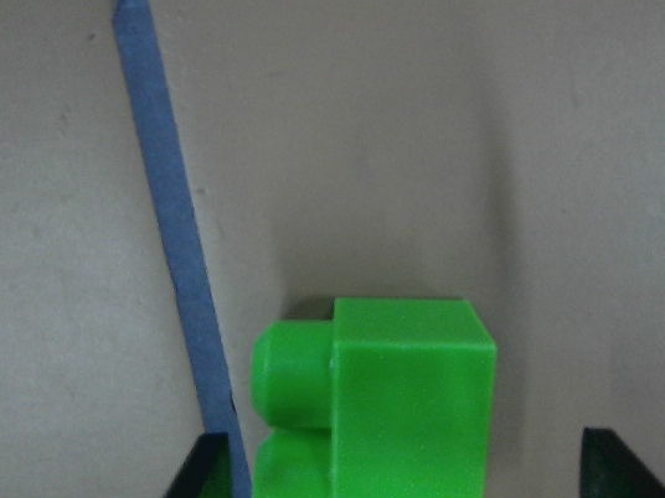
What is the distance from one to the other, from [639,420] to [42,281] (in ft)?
0.587

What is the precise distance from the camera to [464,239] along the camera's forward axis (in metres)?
0.157

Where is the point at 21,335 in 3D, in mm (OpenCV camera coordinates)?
(-88, 24, 168)

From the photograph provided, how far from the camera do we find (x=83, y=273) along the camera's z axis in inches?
6.39

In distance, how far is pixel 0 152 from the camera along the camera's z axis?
15.4cm

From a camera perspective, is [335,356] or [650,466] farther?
[650,466]

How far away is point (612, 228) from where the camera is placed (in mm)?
155

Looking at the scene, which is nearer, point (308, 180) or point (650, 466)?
point (308, 180)

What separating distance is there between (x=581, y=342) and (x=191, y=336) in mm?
113

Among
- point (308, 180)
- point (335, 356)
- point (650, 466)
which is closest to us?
point (335, 356)

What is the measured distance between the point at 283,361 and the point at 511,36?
10.0cm

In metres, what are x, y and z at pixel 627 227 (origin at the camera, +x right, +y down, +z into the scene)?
(0.082, -0.006, 0.155)

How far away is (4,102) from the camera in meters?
0.150

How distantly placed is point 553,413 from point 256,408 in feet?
0.294

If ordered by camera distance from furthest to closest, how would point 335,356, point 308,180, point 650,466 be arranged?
point 650,466 → point 308,180 → point 335,356

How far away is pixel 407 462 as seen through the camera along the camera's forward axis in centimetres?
13.8

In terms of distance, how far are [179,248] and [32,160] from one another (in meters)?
0.044

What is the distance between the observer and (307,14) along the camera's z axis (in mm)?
142

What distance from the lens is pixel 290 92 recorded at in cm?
14.8

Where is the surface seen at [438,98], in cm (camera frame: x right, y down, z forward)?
(2.8, -3.9, 14.7)

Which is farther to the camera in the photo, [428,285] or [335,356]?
[428,285]

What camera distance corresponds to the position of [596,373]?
16.7 centimetres

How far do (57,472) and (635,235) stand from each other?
0.603 feet
